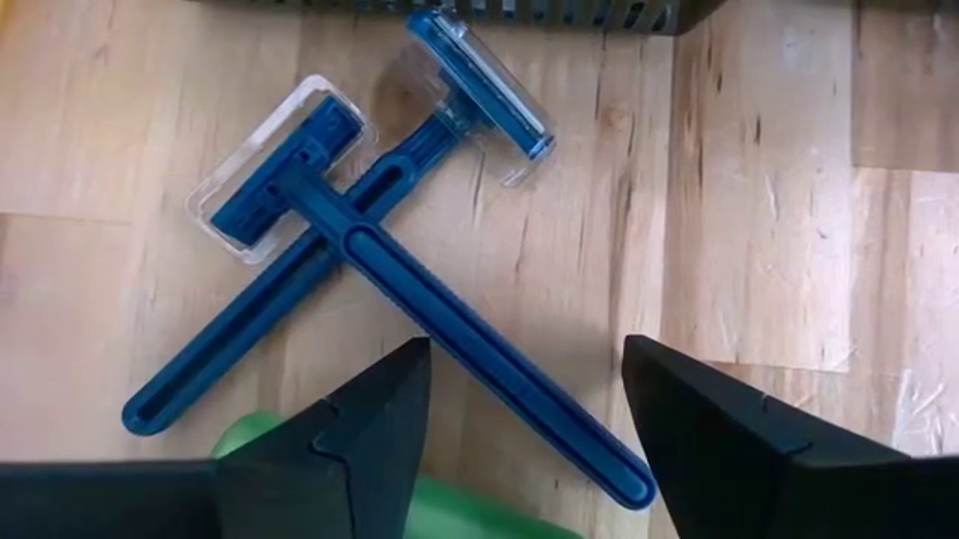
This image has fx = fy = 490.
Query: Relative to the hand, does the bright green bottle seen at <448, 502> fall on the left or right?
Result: left
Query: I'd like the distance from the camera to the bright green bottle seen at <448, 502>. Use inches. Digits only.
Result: 3.9
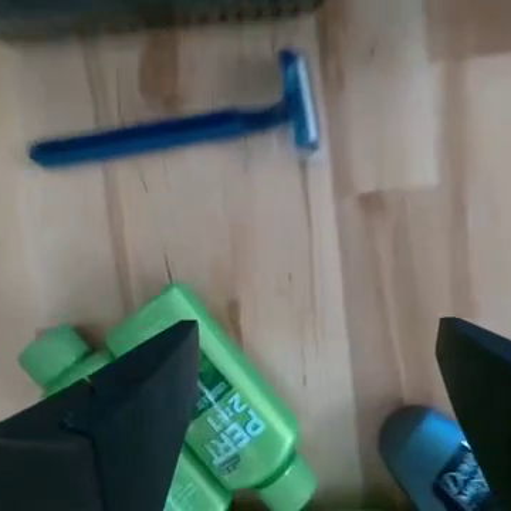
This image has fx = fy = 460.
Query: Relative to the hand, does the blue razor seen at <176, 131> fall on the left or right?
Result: left
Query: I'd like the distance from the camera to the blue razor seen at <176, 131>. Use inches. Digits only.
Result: 7.1
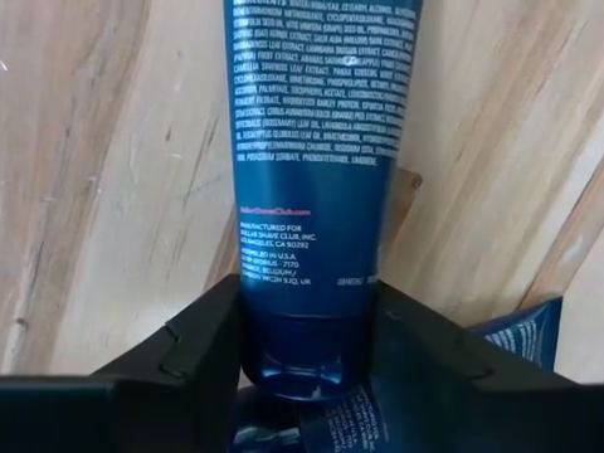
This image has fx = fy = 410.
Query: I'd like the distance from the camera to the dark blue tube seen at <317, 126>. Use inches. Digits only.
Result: 3.1
